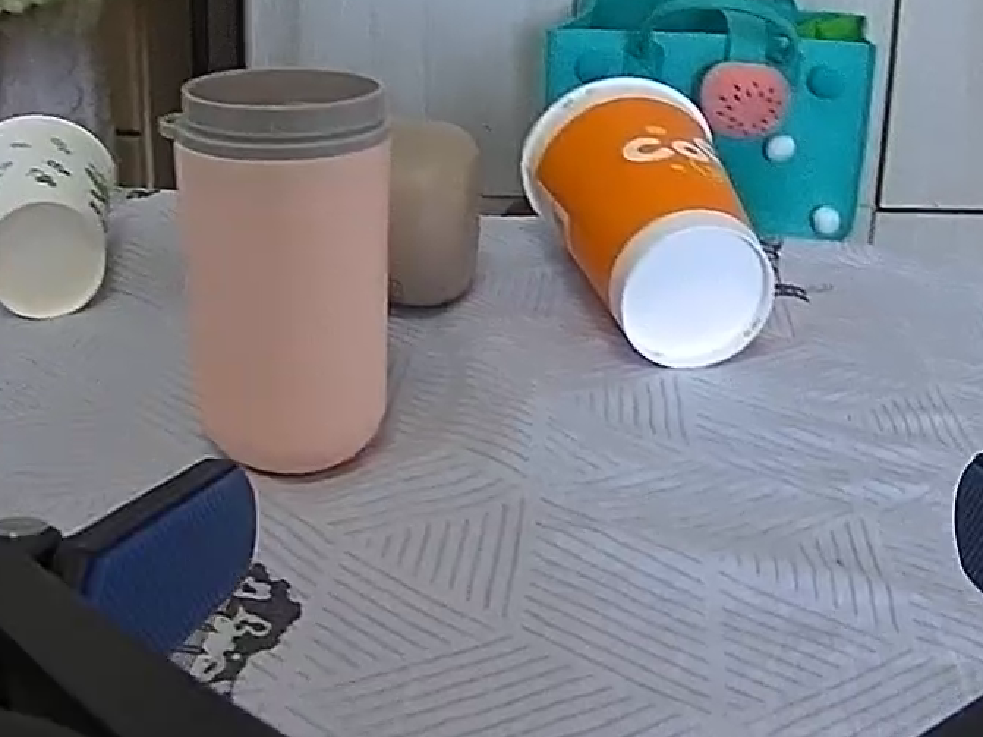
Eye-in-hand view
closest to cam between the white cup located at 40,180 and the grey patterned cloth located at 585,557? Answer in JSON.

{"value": "grey patterned cloth"}

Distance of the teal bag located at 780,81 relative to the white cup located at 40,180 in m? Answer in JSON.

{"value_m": 0.677}

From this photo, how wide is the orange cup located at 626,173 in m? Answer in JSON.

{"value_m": 0.068}

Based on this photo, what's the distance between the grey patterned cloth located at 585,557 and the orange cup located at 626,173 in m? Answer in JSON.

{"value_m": 0.180}

